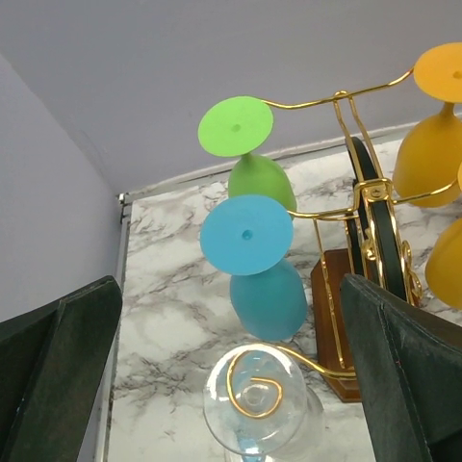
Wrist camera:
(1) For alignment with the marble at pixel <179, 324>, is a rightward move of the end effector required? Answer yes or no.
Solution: No
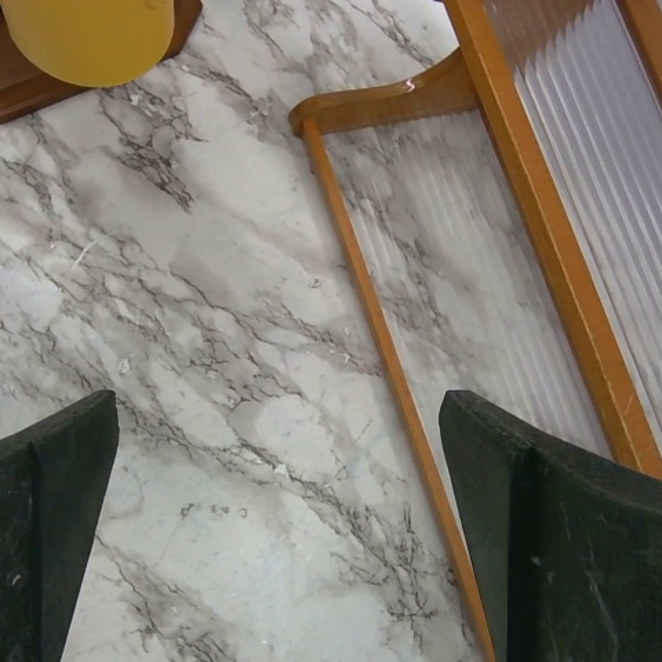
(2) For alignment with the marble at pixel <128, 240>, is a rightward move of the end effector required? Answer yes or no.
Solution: No
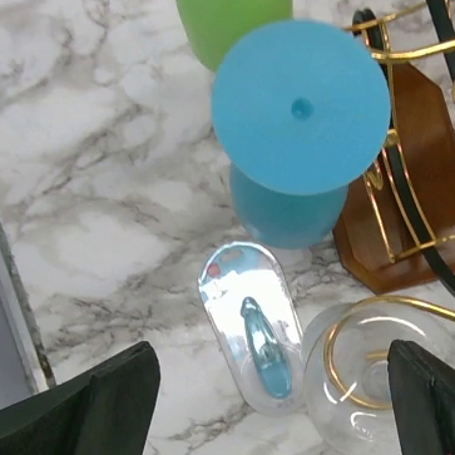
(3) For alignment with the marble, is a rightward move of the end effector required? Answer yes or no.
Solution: No
